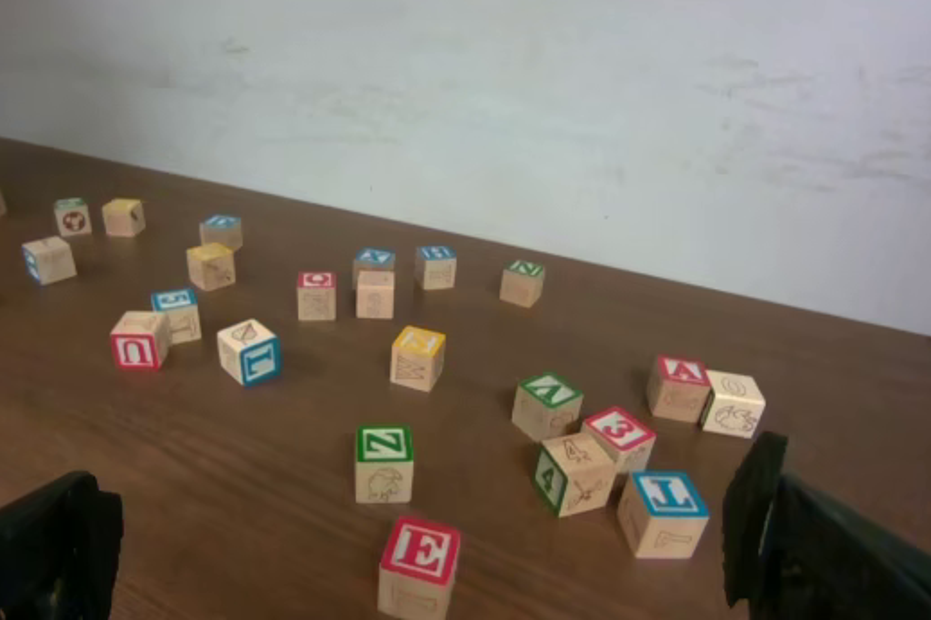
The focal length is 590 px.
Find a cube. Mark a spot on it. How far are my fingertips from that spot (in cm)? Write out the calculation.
Where the fingertips would meet: pixel (392, 508), depth ≈ 9.5 cm
Cube: pixel (664, 514), depth ≈ 28.3 cm
Forward = object depth - fingertip depth = 28.3 - 9.5 = 18.8 cm
Right of the fingertips ≈ 13.2 cm
Down from the fingertips ≈ 7.3 cm
Straight-line distance = sqrt(forward^2 + right^2 + down^2) = sqrt(18.8^2 + 13.2^2 + 7.3^2) = 24.1 cm
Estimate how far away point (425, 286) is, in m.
0.542
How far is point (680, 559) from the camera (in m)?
0.296
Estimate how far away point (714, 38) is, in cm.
49.1
